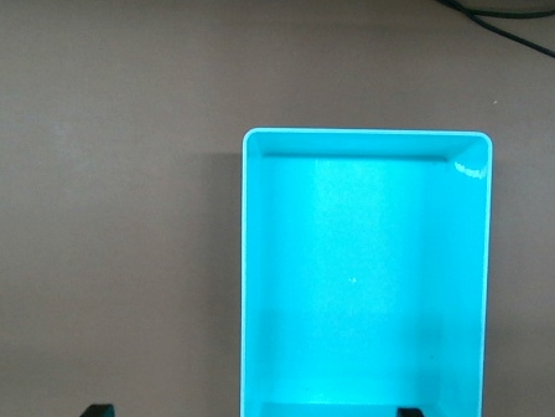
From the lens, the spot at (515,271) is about 555 millimetres away.
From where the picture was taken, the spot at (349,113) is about 564 millimetres away.
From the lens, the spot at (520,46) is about 560 millimetres away.
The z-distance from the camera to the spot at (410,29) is 564 millimetres.
